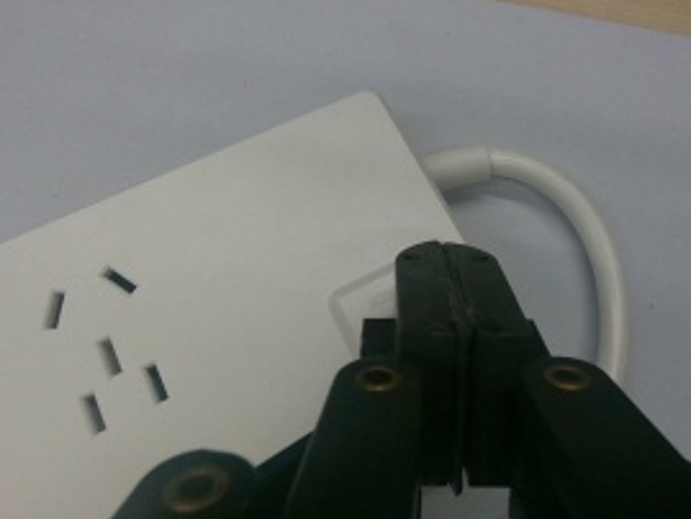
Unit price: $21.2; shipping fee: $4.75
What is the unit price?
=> $21.2
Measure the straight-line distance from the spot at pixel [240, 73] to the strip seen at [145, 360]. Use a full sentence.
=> The 3D distance between the spot at pixel [240, 73] and the strip seen at [145, 360] comes to 0.091 m.
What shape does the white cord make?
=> It bends round in a curved arc.
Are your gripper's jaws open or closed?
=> They are closed together.
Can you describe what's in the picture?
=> A white power strip with slotted sockets and a thick white cord lies on a pale surface, with your black gripper in front of it.
